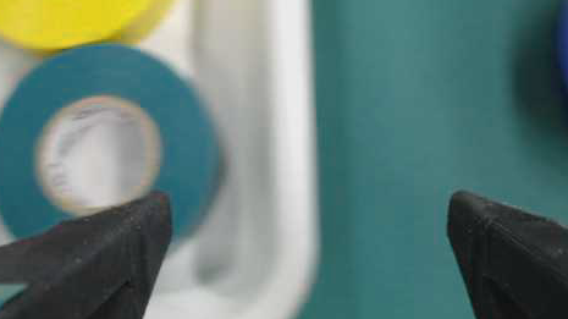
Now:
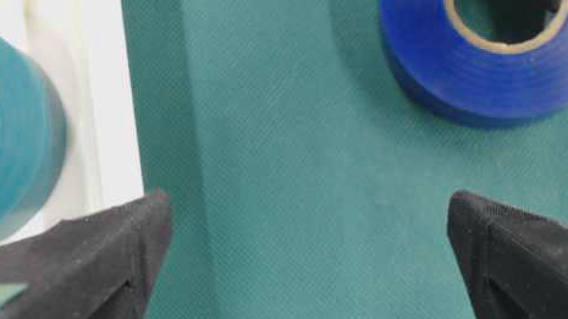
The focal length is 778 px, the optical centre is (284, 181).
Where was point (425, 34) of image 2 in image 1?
out of view
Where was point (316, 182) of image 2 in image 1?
hidden
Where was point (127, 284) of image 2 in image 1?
on the gripper
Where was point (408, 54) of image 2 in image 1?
out of view
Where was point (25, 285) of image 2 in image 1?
on the gripper
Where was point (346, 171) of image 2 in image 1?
hidden
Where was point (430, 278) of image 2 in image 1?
out of view
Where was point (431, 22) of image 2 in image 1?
out of view
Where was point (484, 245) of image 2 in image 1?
on the gripper
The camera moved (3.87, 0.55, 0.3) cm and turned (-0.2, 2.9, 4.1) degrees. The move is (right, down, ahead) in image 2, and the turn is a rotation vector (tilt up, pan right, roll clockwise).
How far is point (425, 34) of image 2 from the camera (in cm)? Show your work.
Match in image 1: out of view, so can't triangulate
Depth ≈ 22.9 cm
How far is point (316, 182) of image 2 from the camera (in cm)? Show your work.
Match in image 1: hidden, so can't triangulate
Depth ≈ 24.3 cm
